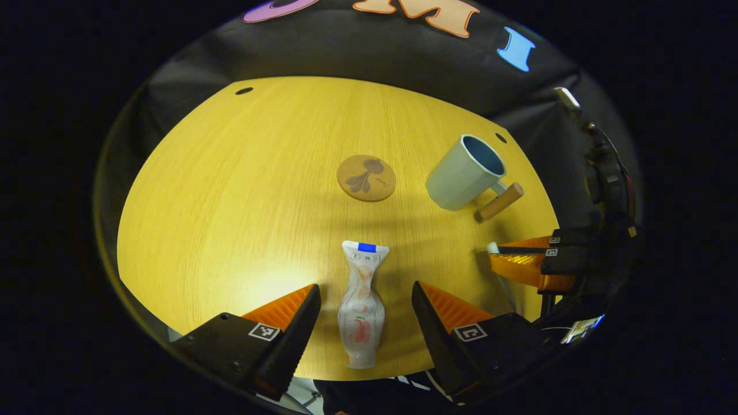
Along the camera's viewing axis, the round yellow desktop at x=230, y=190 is 7.5in out.
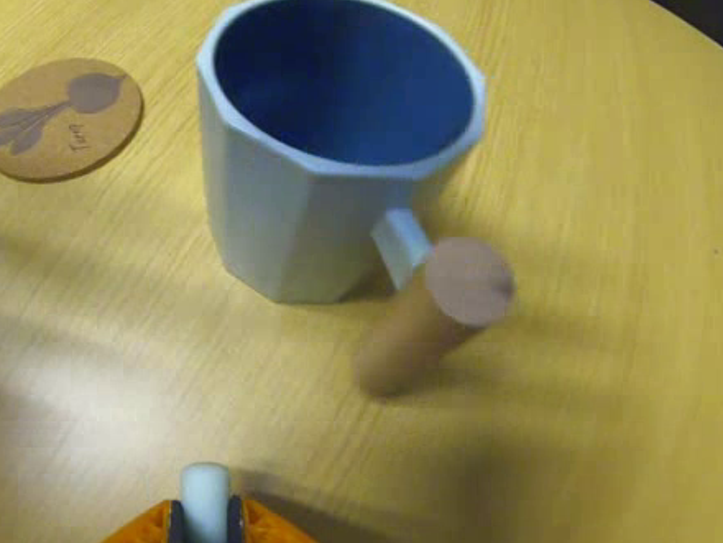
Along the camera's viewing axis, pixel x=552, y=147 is 11.0in out.
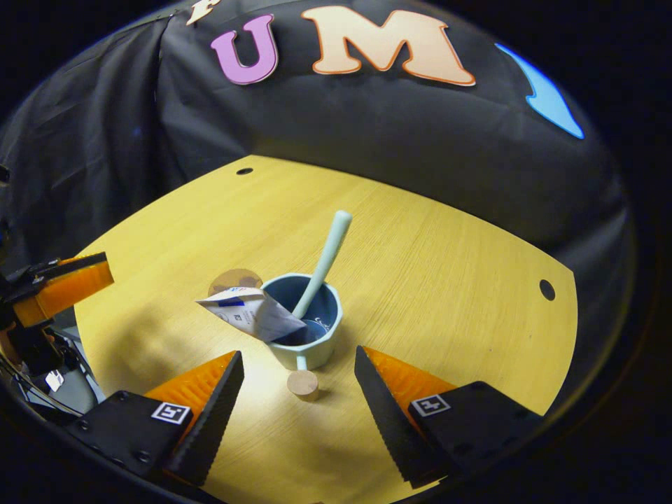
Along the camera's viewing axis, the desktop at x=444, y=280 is 13.3in out.
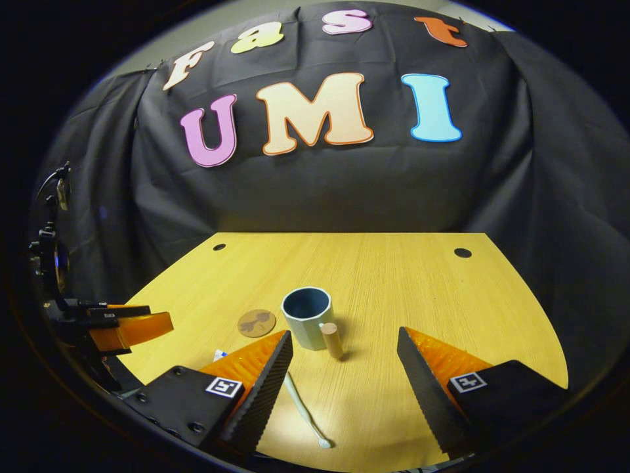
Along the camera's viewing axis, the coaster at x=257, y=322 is 15.8in out.
